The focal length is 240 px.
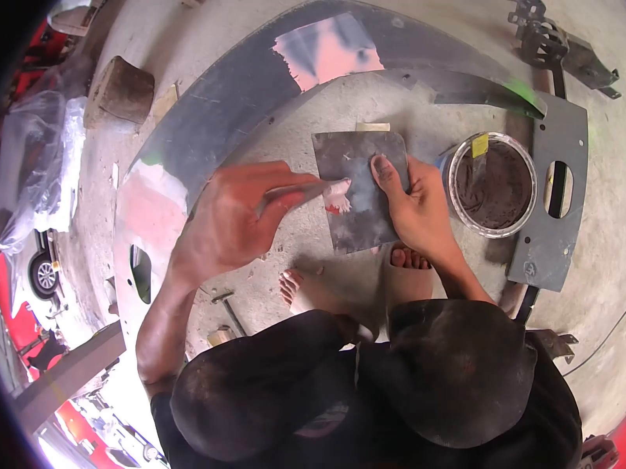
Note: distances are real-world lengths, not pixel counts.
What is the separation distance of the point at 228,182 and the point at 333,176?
12.3 cm

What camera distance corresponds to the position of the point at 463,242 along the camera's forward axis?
0.489 meters

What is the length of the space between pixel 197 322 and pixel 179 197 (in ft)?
2.225

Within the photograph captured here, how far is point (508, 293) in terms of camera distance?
476 millimetres

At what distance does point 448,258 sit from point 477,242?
1.220 feet

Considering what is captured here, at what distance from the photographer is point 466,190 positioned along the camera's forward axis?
0.459 m

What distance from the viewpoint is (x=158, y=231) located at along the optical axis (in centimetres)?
38.4

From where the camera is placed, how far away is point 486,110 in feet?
1.328

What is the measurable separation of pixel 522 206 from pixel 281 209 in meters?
0.396

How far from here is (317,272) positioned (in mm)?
604

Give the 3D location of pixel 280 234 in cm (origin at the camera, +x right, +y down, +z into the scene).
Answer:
(-8.6, 0.0, 62.4)

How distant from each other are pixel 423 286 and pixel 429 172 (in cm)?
34.6

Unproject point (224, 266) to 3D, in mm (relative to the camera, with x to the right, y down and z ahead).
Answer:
(-77, 27, 199)

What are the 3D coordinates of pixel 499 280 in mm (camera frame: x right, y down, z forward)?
(471, 118, 473)

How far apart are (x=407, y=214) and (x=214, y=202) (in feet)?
0.553

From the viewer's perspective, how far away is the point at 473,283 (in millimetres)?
235

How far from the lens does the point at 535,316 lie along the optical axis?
45.3cm

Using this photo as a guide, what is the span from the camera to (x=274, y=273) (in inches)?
25.81
